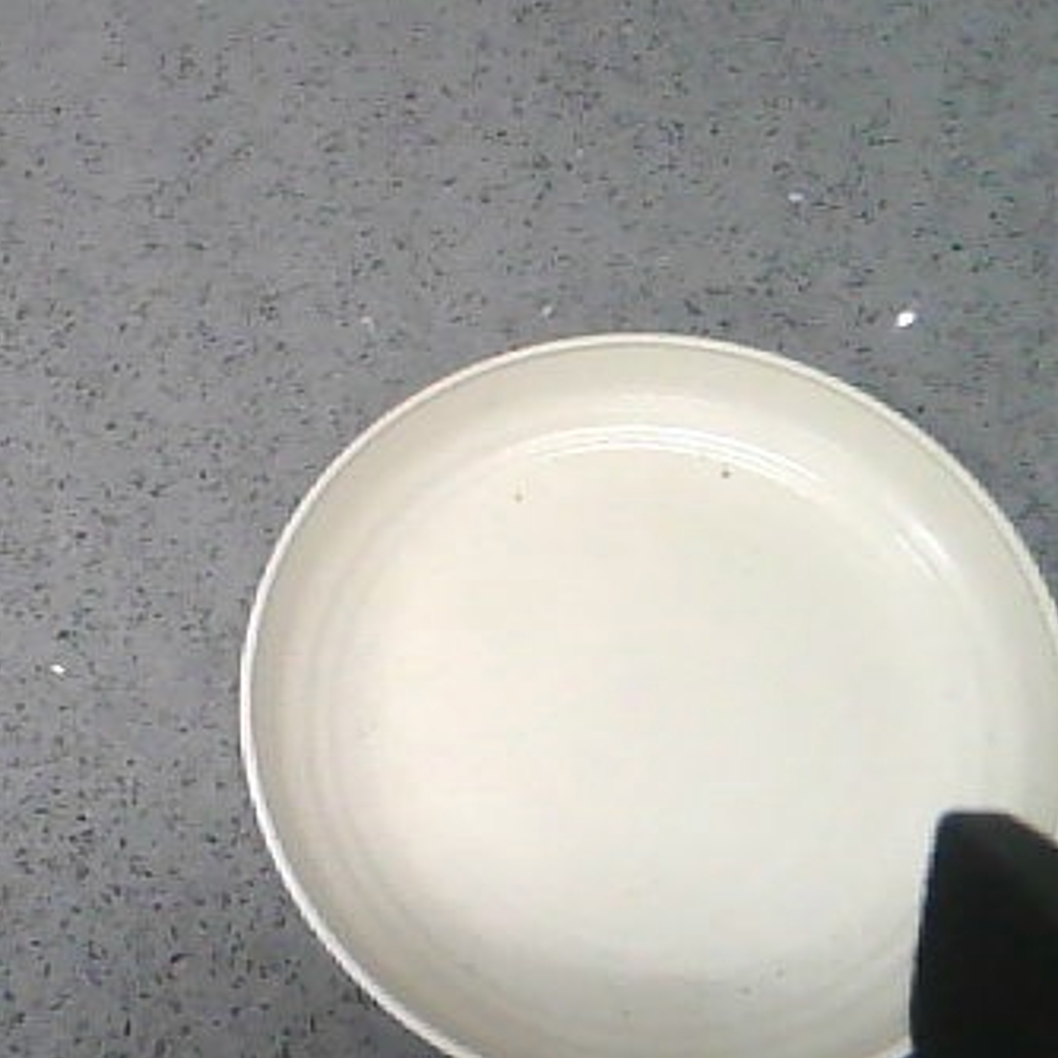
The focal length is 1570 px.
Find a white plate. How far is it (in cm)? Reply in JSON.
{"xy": [641, 638], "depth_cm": 39.1}
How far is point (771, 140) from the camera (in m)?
0.48
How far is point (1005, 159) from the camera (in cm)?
46.9
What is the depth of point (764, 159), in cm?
47.2
